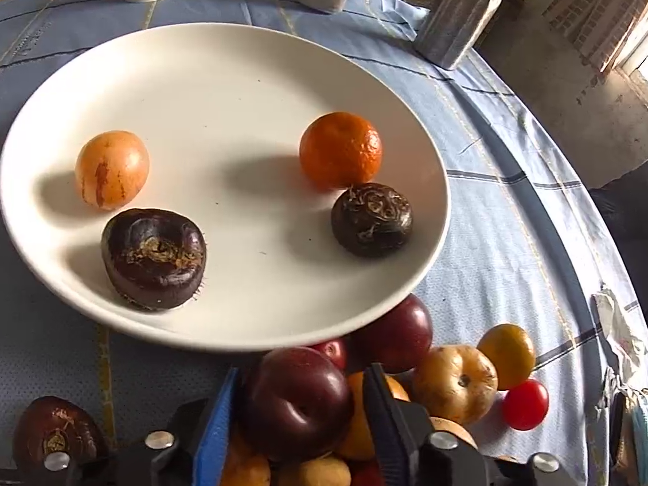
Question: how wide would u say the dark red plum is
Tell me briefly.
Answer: About 3.7 centimeters, judging by the image.

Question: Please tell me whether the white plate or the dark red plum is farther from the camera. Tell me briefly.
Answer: The white plate sits farther back.

